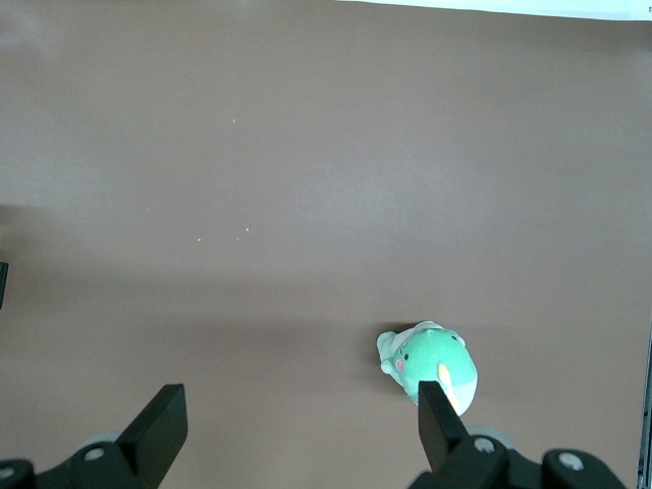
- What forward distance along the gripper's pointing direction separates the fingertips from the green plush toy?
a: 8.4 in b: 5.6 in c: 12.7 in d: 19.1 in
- c: 12.7 in
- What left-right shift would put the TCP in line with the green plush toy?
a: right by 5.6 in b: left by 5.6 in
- a: right by 5.6 in
